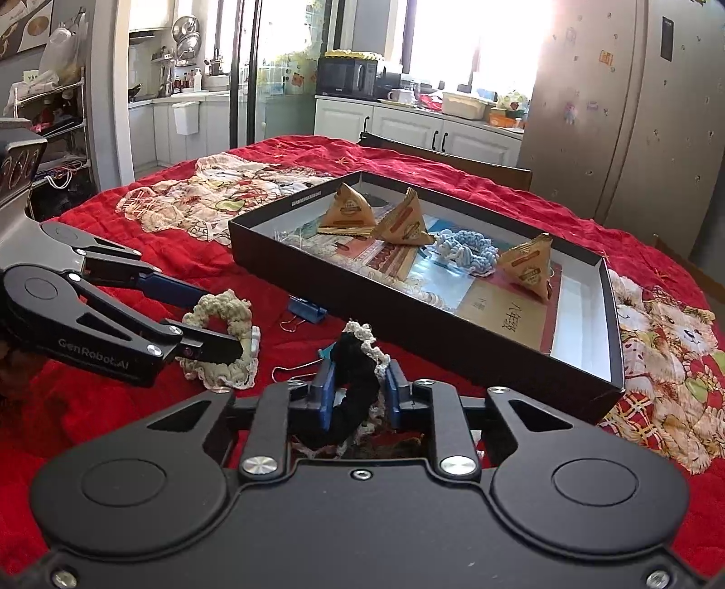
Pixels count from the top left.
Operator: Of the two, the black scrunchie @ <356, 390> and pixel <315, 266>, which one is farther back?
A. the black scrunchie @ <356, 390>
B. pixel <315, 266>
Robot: B.
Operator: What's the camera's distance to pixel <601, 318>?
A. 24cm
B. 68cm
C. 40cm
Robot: A.
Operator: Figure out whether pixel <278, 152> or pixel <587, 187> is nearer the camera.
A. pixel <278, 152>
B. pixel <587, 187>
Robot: A.
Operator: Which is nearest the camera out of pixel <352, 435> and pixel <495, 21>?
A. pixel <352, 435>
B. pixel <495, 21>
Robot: A.
